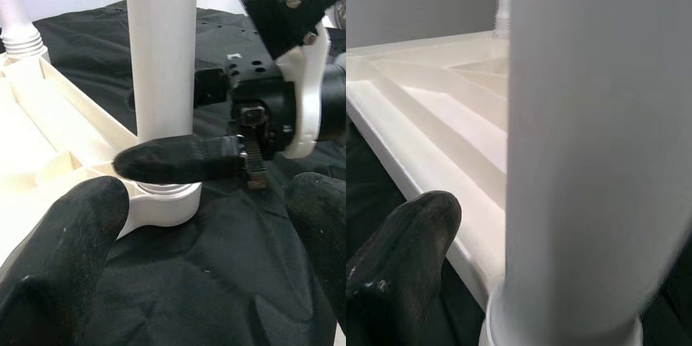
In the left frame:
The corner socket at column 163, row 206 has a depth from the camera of 200 mm.
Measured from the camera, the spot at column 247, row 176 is 155 mm away.
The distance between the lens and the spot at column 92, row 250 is 74 mm.
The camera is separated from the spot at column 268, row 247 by 202 mm.
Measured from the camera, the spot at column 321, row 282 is 79 mm away.
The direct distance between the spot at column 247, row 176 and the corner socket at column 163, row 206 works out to 67 mm.
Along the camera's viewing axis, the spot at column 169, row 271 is 191 mm out.
